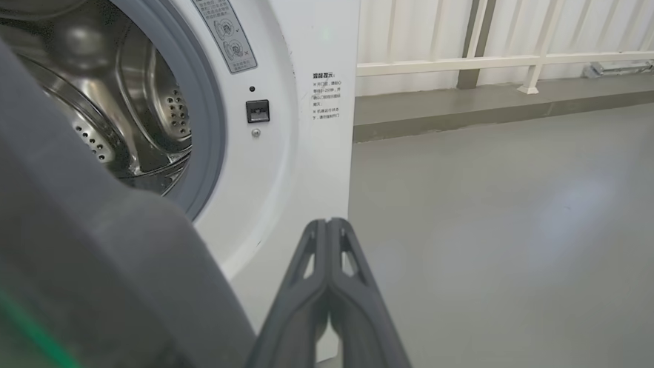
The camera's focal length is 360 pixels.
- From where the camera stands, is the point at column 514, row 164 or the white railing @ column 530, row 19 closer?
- The nearer one is the point at column 514, row 164.
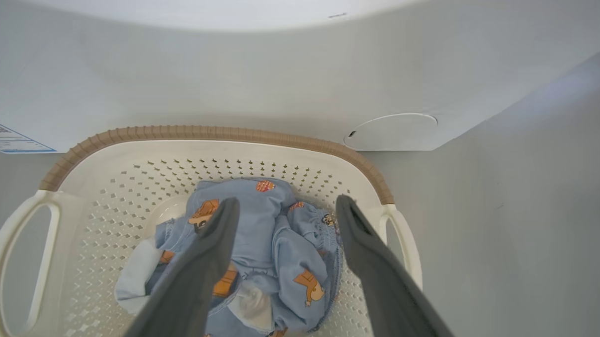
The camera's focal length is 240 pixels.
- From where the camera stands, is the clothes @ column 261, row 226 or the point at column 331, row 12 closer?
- The nearer one is the point at column 331, row 12.
